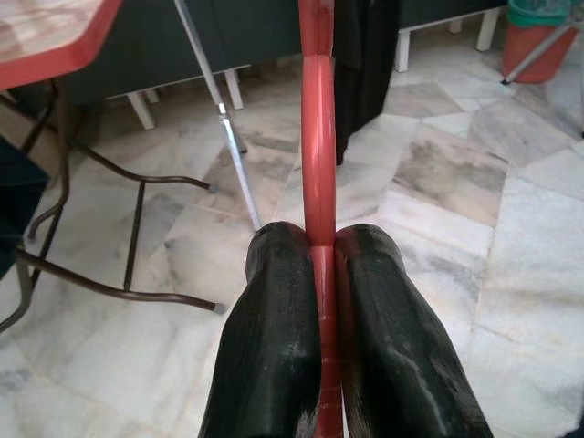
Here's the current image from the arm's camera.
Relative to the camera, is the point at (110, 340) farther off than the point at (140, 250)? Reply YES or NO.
NO
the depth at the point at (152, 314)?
94.2 centimeters
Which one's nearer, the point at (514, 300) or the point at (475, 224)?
the point at (514, 300)
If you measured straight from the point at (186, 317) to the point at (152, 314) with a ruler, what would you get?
9.3 centimeters
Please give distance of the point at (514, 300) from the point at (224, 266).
71.4 centimeters
